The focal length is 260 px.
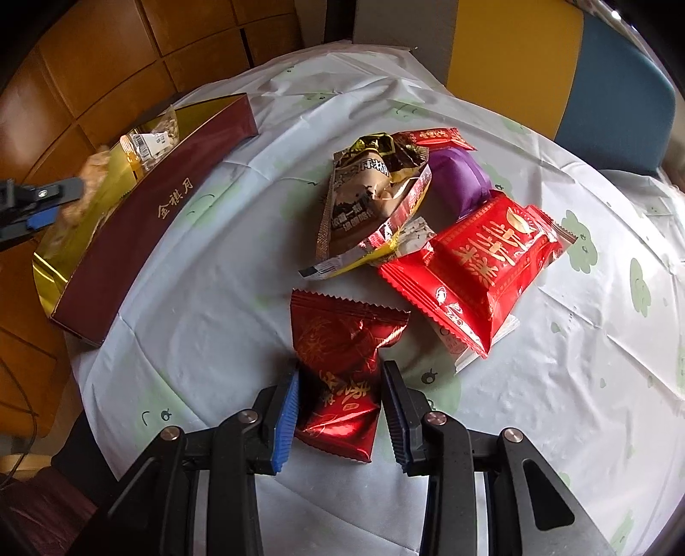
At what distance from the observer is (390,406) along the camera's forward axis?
9.0 centimetres

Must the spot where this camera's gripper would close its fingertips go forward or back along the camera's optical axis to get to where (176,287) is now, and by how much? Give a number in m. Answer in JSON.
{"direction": "forward", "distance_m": 0.026}

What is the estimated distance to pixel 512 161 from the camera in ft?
0.609

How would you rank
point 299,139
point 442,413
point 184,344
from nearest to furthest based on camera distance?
point 442,413, point 184,344, point 299,139

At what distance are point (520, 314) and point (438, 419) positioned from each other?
0.317 feet

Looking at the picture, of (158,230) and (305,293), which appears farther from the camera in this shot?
(158,230)

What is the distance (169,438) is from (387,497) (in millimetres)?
95

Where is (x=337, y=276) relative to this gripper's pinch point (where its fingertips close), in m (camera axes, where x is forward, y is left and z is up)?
(0.016, 0.003, 0.049)

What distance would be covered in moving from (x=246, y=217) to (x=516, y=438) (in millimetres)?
196

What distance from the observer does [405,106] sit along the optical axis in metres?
0.229

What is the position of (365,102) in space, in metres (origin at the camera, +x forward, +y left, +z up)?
(0.243, -0.029, 0.228)

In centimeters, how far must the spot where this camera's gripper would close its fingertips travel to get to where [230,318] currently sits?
6.8

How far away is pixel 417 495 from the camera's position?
93 mm

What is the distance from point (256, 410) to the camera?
0.079 metres

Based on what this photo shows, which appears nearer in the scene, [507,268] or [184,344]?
[507,268]

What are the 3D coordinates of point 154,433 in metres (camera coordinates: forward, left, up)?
(0.110, 0.108, -0.078)

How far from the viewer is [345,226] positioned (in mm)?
124

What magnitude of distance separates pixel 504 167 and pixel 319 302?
0.210 m

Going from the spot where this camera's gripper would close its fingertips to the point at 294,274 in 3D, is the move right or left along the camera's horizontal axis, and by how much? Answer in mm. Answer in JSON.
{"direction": "left", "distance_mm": 27}

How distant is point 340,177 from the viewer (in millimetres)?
133

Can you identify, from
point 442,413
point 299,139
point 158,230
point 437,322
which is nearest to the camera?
point 442,413

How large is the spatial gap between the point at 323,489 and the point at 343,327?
0.252 ft

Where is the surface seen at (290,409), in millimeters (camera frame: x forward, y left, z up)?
(90, 18, -40)

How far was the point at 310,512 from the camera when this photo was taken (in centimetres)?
9.2

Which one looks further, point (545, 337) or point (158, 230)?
point (158, 230)

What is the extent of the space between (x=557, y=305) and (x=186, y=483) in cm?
20.4

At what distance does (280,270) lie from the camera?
150mm
